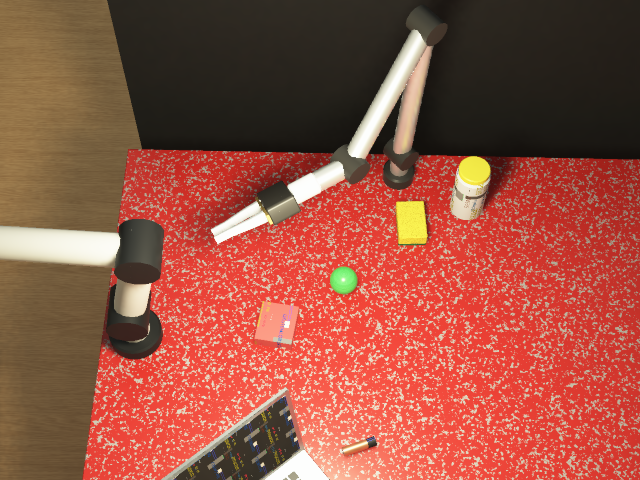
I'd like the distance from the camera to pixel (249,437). roughly 1.84 m
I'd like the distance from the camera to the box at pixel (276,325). roughly 2.10 m
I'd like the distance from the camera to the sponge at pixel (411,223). roughly 2.22 m
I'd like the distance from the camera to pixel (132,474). roughly 1.98 m
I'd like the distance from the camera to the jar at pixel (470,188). roughly 2.16 m
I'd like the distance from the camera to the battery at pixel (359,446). roughly 1.99 m
